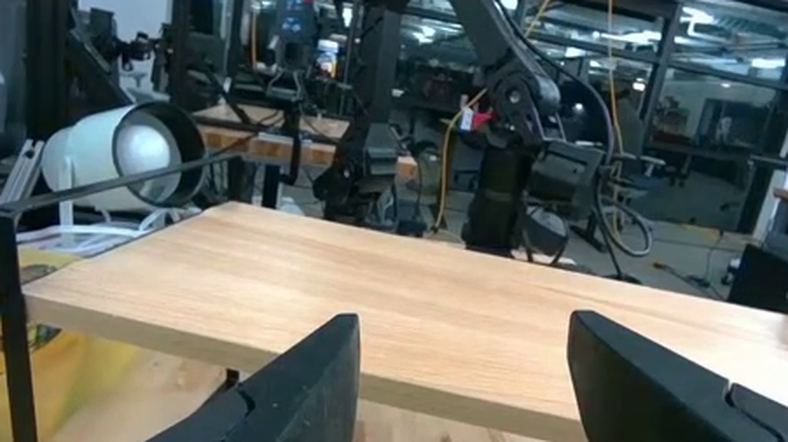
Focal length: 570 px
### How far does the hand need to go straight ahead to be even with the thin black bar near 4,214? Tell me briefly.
Looks like 11.6 cm.

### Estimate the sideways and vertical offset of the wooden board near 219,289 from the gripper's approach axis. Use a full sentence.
Move the gripper 10.6 cm to the left and 5.6 cm down.

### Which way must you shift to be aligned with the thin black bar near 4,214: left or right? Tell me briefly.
Easy: left.

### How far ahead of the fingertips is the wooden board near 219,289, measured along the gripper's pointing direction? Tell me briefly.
The wooden board near 219,289: 14.9 cm.

